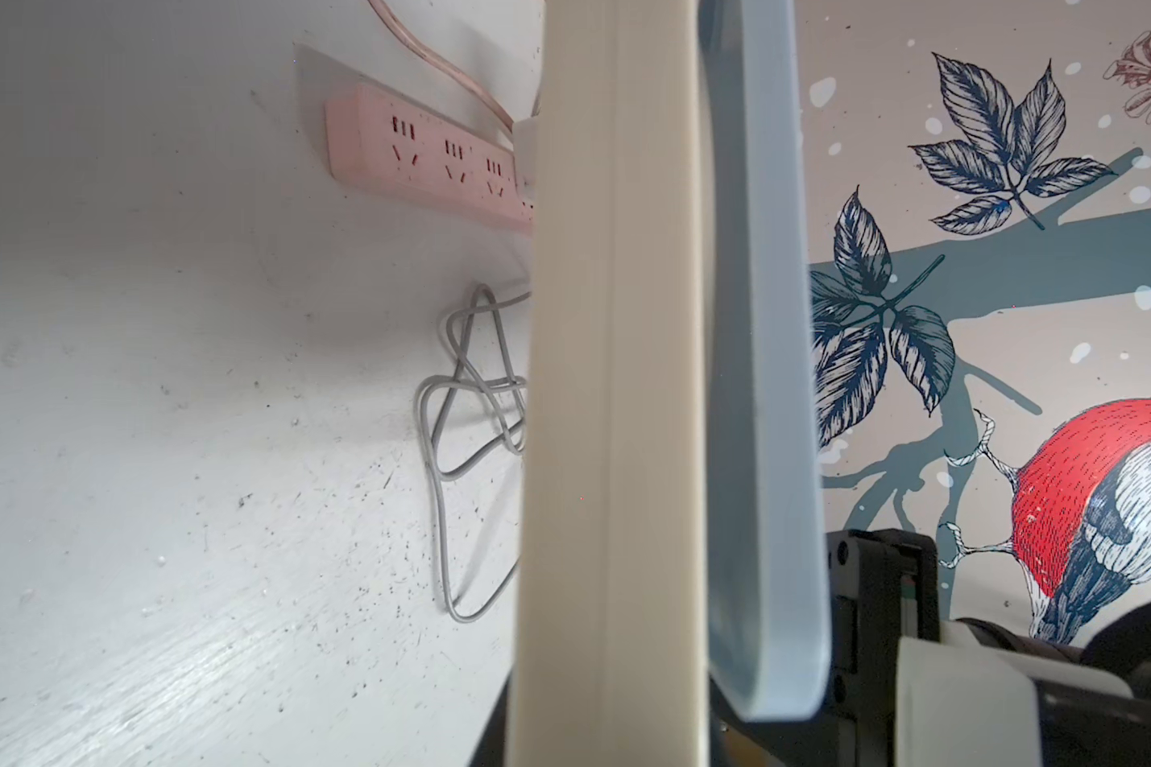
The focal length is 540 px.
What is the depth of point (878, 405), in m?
0.72
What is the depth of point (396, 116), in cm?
29.3
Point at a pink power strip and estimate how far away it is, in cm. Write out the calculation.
Pixel: (399, 152)
Edges: (416, 202), (443, 120)
Apparent size = sqrt((443 - 416)**2 + (202 - 120)**2) = 86 px
Physical size ~ 5.1 cm
Distance = focal length * physical size / apparent size = 540 * 5.1 / 86 = 32.0 cm
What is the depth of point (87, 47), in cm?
19.4
